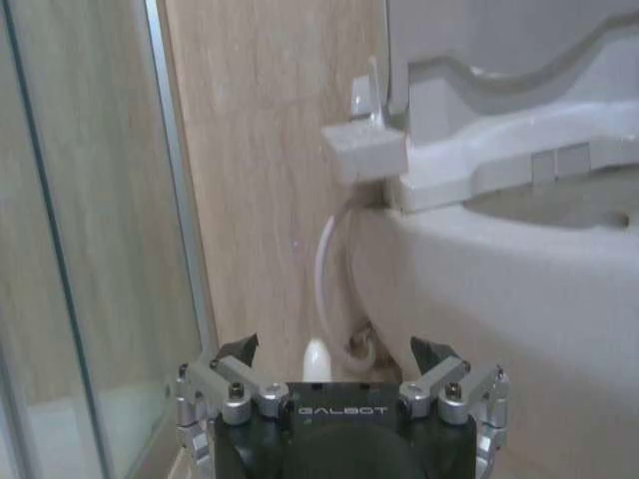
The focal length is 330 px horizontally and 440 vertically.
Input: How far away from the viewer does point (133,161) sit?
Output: about 0.608 metres
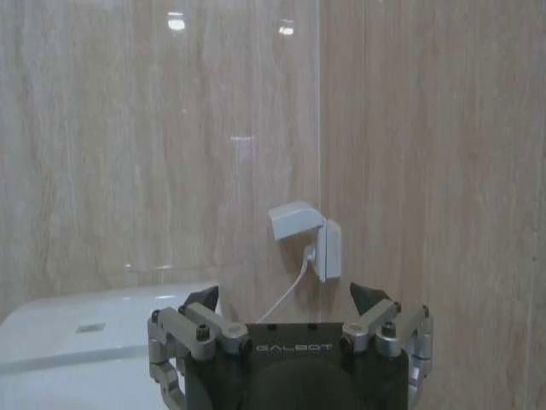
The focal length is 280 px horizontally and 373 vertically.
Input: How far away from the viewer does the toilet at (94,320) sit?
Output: about 0.453 metres
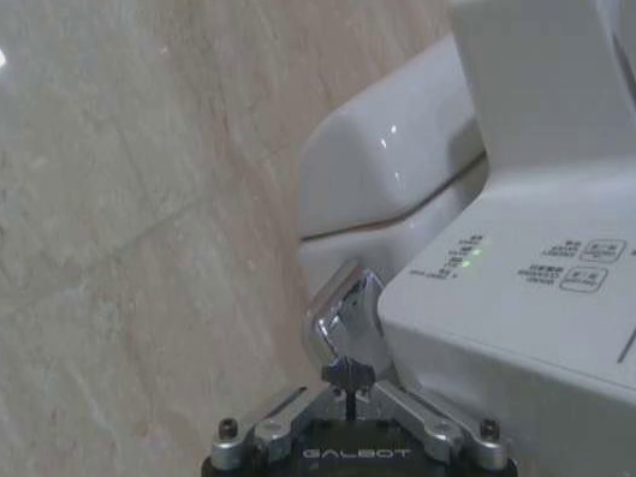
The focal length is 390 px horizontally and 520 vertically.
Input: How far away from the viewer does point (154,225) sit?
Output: about 0.285 metres
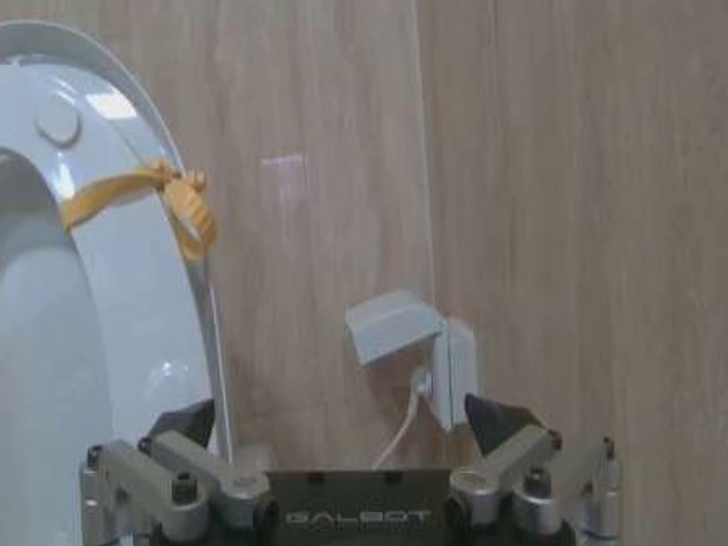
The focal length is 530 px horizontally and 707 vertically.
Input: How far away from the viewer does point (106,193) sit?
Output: about 0.395 metres
